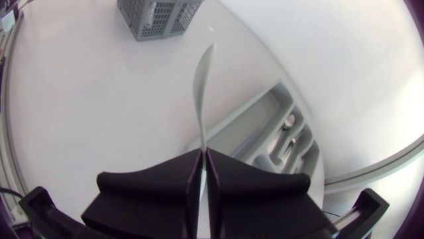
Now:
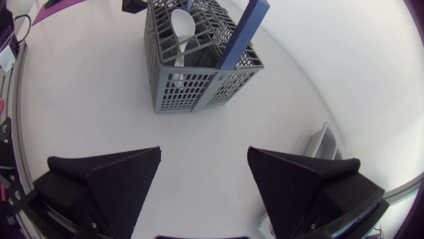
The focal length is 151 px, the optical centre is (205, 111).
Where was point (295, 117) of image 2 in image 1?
[244, 72]
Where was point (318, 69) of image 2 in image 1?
[279, 41]
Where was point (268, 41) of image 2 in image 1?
[228, 17]
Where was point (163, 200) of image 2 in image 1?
[98, 110]
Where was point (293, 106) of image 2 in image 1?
[243, 64]
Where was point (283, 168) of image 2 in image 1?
on the gripper
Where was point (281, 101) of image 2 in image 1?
[229, 57]
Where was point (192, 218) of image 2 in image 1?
[119, 130]
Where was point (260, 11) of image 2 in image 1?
out of view
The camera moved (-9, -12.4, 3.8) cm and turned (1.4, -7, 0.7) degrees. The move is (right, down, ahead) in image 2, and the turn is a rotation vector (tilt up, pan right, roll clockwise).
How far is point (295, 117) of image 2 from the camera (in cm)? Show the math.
In image 1: (244, 72)
Lens distortion: too large to triangulate
Depth ≈ 37.6 cm
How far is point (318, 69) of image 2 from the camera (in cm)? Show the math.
In image 1: (279, 41)
Lens distortion: too large to triangulate
Depth ≈ 48.9 cm
